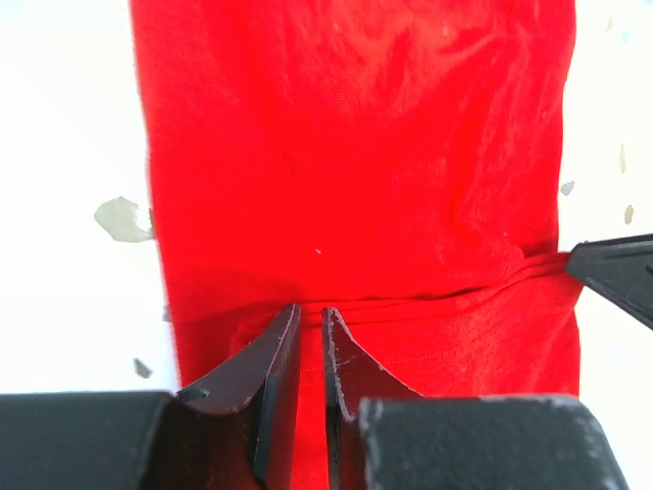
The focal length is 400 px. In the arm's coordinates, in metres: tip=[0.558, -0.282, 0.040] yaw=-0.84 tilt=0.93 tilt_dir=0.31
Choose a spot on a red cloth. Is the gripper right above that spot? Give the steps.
Red cloth: at (354, 153)
Going straight down, the gripper lands at: (290, 306)
Error right in the image ≈ 0.028 m
Error up in the image ≈ 0.064 m
Image right, in the arm's axes = (cos(yaw), sin(yaw)) = (cos(-0.84), sin(-0.84)) = (0.667, -0.745)
Image up, in the arm's axes = (-sin(yaw), cos(yaw)) = (0.745, 0.667)
Move = error right × image right + error up × image up = 0.028 × (0.667, -0.745) + 0.064 × (0.745, 0.667) = (0.066, 0.022) m
New position = tip + move = (0.558, -0.282) + (0.066, 0.022) = (0.624, -0.260) m
Length of the move = √(0.066² + 0.022²) = 0.070 m
Lined up (within 0.02 m)? 0.070 ≥ 0.02, so no
